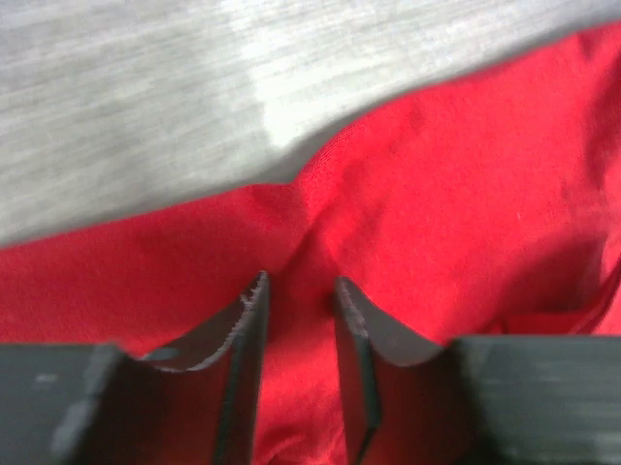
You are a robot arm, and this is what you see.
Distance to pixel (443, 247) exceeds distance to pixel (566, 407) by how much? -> Approx. 14.2 cm
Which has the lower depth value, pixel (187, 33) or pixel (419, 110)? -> Pixel (187, 33)
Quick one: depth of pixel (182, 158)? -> Approx. 12.9 cm
